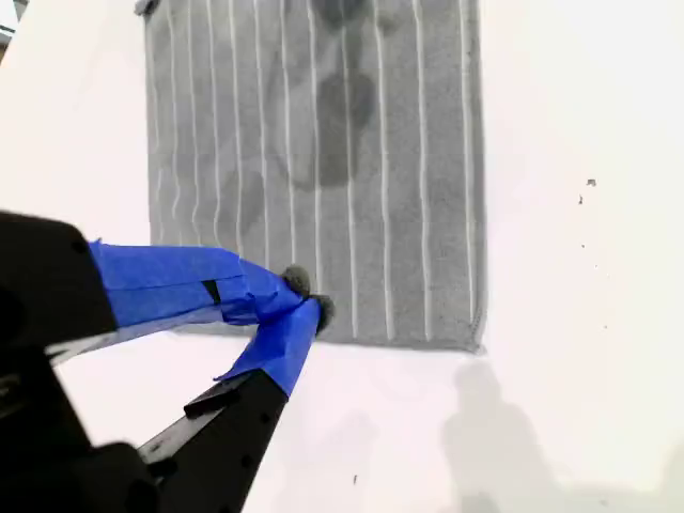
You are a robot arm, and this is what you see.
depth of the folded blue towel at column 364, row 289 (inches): not in the image
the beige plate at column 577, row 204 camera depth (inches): not in view
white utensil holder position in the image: not visible
the towel at column 405, row 161 range from camera (inches): 10.9
depth of the point at column 385, row 392 (inches): 10.8
